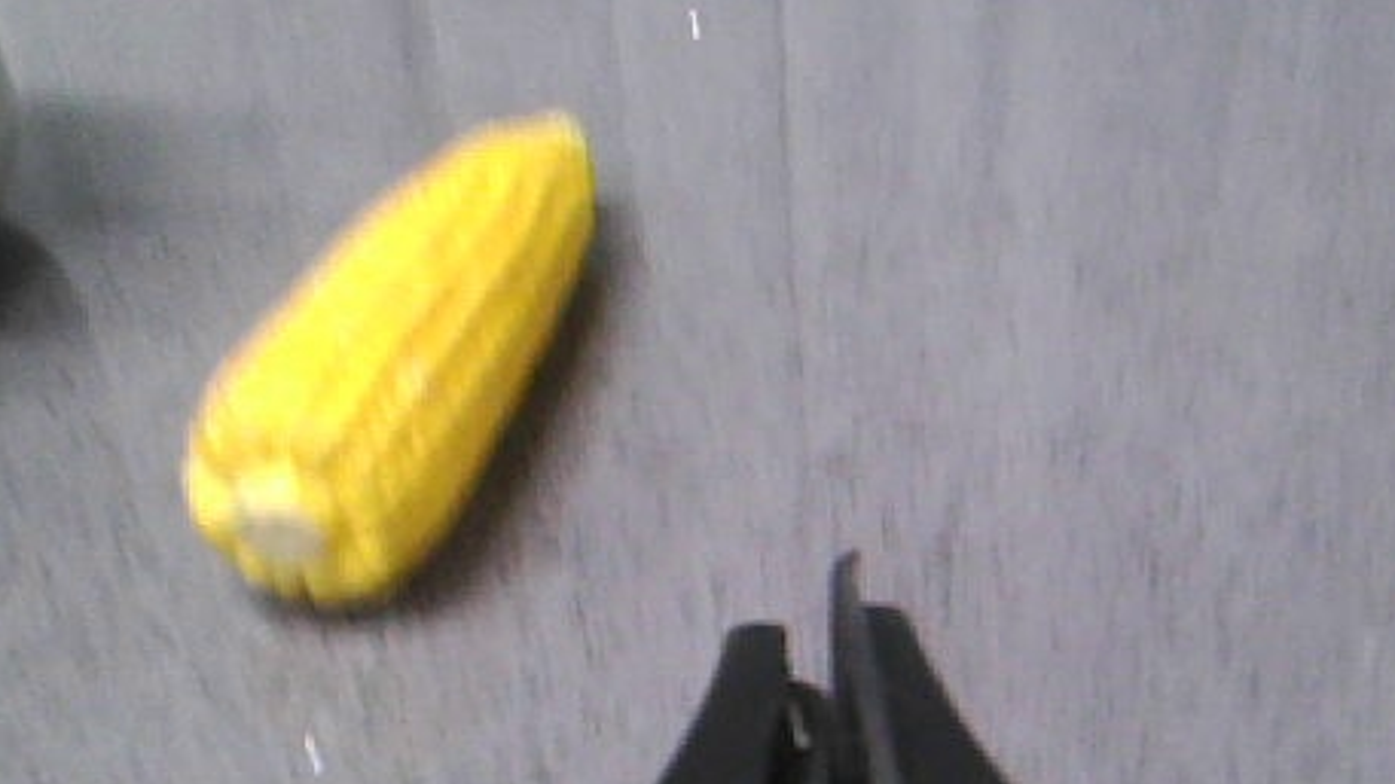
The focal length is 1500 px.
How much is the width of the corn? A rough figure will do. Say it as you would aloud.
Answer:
Two inches.
